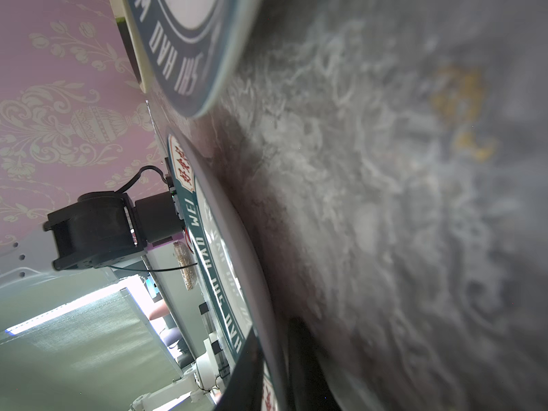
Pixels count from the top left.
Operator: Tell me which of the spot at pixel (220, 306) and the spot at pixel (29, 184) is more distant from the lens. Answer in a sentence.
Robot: Measured from the camera, the farther of the spot at pixel (220, 306) and the spot at pixel (29, 184) is the spot at pixel (29, 184).
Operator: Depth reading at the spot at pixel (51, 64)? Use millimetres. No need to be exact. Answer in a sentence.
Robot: In camera coordinates, the spot at pixel (51, 64) has a depth of 417 mm.
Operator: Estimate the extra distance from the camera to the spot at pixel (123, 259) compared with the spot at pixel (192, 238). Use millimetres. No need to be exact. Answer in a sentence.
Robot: The distance from the camera to the spot at pixel (123, 259) minus the distance to the spot at pixel (192, 238) comes out to 90 mm.
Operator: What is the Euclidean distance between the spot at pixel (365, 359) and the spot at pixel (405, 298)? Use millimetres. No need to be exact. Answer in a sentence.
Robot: The spot at pixel (365, 359) and the spot at pixel (405, 298) sit about 28 mm from each other.
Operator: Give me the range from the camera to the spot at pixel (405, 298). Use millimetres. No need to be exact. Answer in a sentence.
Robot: From the viewpoint of this photo, the spot at pixel (405, 298) is 43 mm away.
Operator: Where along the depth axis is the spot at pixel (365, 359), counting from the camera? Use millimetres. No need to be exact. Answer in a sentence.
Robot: The range from the camera to the spot at pixel (365, 359) is 61 mm.
